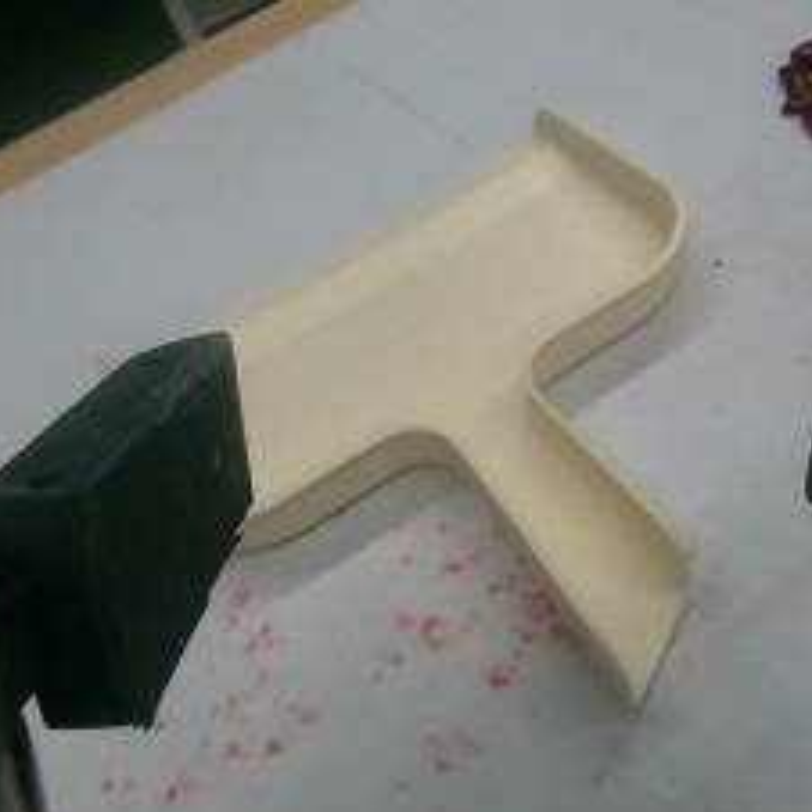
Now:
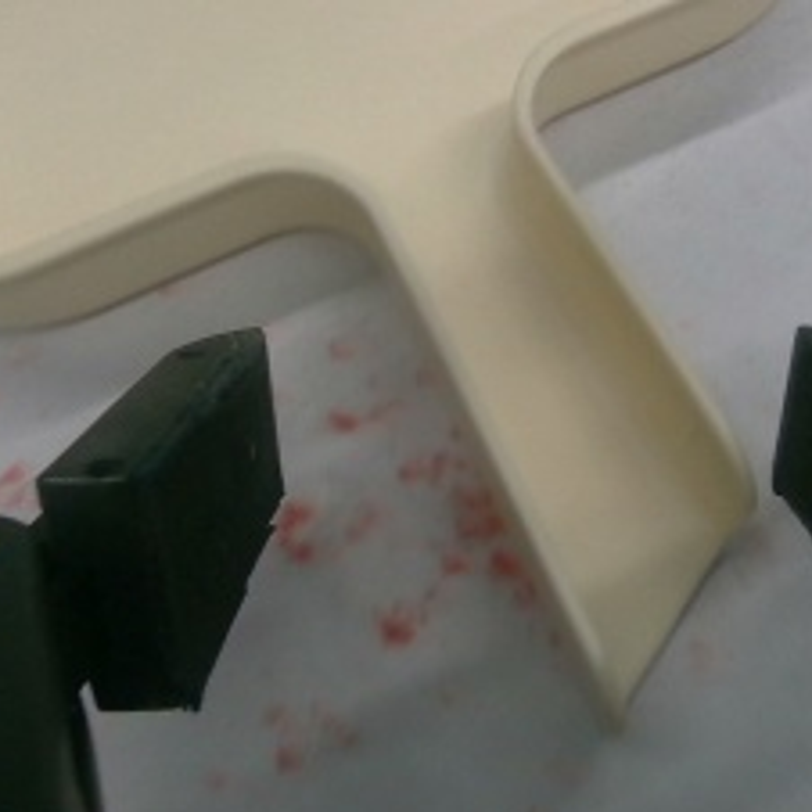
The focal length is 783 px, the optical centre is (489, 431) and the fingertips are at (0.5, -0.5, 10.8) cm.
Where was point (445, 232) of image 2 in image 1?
[497, 449]
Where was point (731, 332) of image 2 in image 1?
[676, 475]
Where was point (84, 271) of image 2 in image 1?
[299, 506]
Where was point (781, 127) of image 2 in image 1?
[688, 357]
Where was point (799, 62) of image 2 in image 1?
[693, 320]
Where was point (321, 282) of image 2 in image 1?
[431, 492]
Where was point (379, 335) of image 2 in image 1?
[468, 516]
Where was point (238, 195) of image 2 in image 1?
[380, 450]
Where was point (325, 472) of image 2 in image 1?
[445, 597]
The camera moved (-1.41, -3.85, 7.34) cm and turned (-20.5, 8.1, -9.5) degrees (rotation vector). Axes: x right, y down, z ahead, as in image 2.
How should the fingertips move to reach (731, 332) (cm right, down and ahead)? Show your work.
In image 1: (676, 475)
Lens distortion: small
Corrected for the turn = (676, 475) rotated by (20.5, -8.1, 9.5) degrees = (580, 213)
Disparity in x = 580 - 731 = -151 px
Pixels from centre = 580 - 489 = 91 px
Depth = (focal length × move right - pixels from centre × move ahead) / disparity = (783 × (-1.41) - 91 × 7.34) / (-151) = (-1104.03 - 667.94) / (-151) = -1771.97 / (-151) = 11.7 cm
Right of the camera = (x - centre x) × depth / focal length = (731 - 489) × 11.7 / 783 = 3.6 cm
Down from the camera = (y - centre y) × depth / focal length = (332 - 431) × 11.7 / 783 = -1.5 cm
Offset = (right, down, depth) - fingertips = (3.6, -1.5, 11.7) - (0.5, -0.5, 10.8) = (3.1, -1.0, 0.9) cm
Would the fingertips close on that exact spot? maybe
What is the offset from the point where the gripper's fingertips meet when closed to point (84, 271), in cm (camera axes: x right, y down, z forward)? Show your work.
In image 1: (299, 506)
Lens distortion: small
Corrected for the turn = (299, 506) rotated by (20.5, -8.1, 9.5) degrees = (180, 172)
Disparity in y = 172 - 271 = -99 px
Pixels from centre = 172 - 431 = -259 px
Depth = (focal length × move down - pixels from centre × move ahead) / disparity = (783 × (-3.85) - (-259) × 7.34) / (-99) = (-3014.55 - (-1901.06)) / (-99) = -1113.49 / (-99) = 11.2 cm
Right of the camera = (x - centre x) × depth / focal length = (84 - 489) × 11.2 / 783 = -5.8 cm
Down from the camera = (y - centre y) × depth / focal length = (271 - 431) × 11.2 / 783 = -2.3 cm
Offset = (right, down, depth) - fingertips = (-5.8, -2.3, 11.2) - (0.5, -0.5, 10.8) = (-6.3, -1.8, 0.4) cm
Would the fingertips close on that exact spot? no
